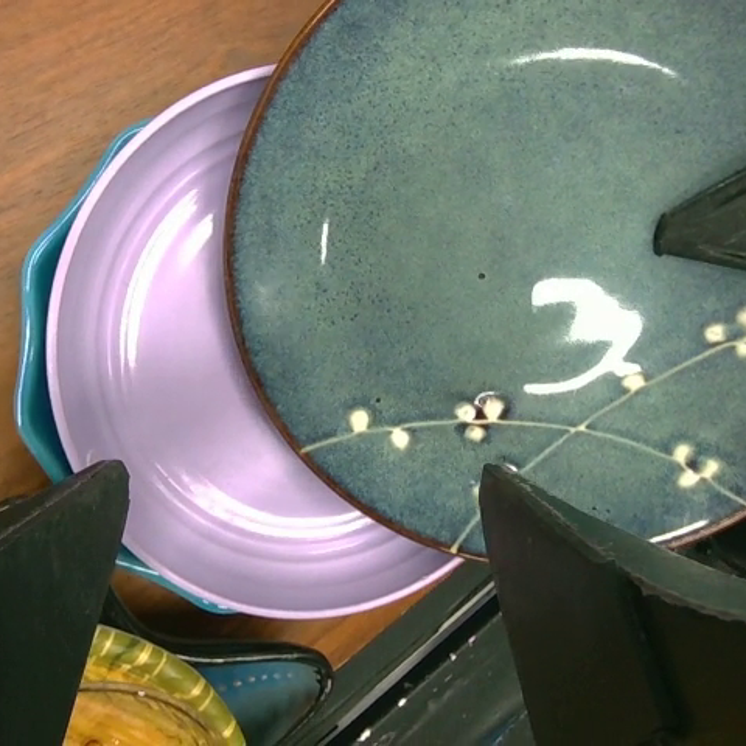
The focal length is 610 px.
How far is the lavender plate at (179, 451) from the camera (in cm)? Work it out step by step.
Real size ≈ 17.4 cm
Edges: (125, 143), (304, 619)
Size in the image = √((304 − 125)² + (619 − 143)²) = 509 px
Distance from the camera = focal length × real size ÷ size in the image = 610 × 17.4 ÷ 509 = 20.9 cm
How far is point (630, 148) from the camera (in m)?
0.189
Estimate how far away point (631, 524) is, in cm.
21.5
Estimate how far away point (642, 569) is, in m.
0.083
